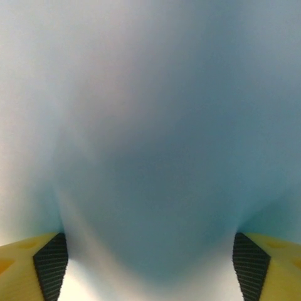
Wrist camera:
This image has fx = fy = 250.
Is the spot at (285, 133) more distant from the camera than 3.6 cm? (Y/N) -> Y
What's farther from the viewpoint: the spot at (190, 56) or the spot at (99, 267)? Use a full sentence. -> Comparing the spot at (99, 267) and the spot at (190, 56), the more distant object is the spot at (99, 267).
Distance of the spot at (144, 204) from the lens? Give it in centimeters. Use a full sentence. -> The estimated depth of the spot at (144, 204) from the camera is 8.8 cm.
